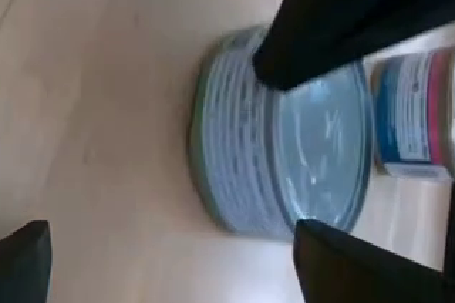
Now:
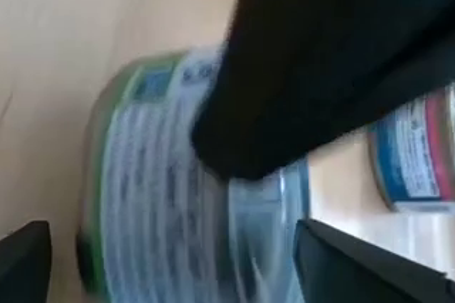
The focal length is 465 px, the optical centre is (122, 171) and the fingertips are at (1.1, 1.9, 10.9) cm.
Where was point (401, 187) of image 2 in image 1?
[394, 148]
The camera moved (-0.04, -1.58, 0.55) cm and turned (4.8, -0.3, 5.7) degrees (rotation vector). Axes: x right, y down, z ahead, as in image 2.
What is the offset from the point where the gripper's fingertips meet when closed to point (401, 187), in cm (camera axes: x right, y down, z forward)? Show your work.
Same point in image 1: (394, 148)
Lens distortion: small
Without the rotation = (394, 148) rotated by (-4.8, 0.3, -5.7) degrees = (395, 160)
Shift in y = 160 - 187 = -27 px
Pixels from centre = 160 - 171 = -11 px
Depth = (focal length × move down - pixels from centre × move ahead) / shift = (465 × (-1.58) - (-11) × 0.55) / (-27) = (-734.7 - (-6.05)) / (-27) = -728.65 / (-27) = 27.0 cm
Right of the camera ≈ 16.4 cm
Down from the camera ≈ 0.9 cm
Offset = (right, down, depth) - fingertips = (16.4, 0.9, 27.0) - (1.1, 1.9, 10.9) = (15.3, -1.0, 16.1) cm
Between the fingers? no
